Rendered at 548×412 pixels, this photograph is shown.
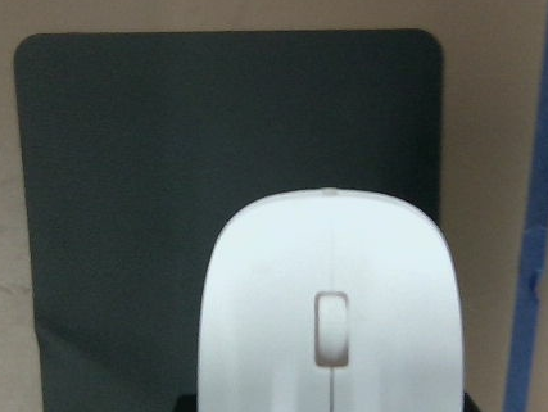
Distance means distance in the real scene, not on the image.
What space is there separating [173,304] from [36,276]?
0.185ft

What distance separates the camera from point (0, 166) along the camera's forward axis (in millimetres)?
235

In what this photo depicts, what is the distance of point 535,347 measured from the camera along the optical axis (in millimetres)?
243

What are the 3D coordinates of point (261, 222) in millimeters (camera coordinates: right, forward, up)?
(-3, 129, -4)

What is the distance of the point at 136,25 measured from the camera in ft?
0.744

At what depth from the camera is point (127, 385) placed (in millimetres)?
246

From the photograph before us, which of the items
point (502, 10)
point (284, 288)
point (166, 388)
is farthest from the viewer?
point (166, 388)

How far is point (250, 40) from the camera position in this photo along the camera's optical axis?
226mm

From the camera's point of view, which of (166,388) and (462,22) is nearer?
(462,22)

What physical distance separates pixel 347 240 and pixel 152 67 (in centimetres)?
13.2

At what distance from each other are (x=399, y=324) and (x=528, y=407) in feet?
0.506

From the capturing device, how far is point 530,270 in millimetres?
238

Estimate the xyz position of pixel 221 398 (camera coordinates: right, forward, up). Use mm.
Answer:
(-11, 129, -42)

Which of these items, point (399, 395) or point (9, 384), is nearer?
point (399, 395)

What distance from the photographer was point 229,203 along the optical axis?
0.233 meters

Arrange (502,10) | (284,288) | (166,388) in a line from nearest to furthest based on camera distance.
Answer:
(284,288)
(502,10)
(166,388)

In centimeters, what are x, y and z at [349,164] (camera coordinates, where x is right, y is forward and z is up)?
(2.9, 23.1, 1.6)

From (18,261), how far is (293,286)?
0.156m

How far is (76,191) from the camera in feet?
0.771

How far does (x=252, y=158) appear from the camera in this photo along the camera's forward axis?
0.759 ft

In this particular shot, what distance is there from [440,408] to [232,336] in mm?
48

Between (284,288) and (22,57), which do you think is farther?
(22,57)

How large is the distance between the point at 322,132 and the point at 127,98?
0.076 m
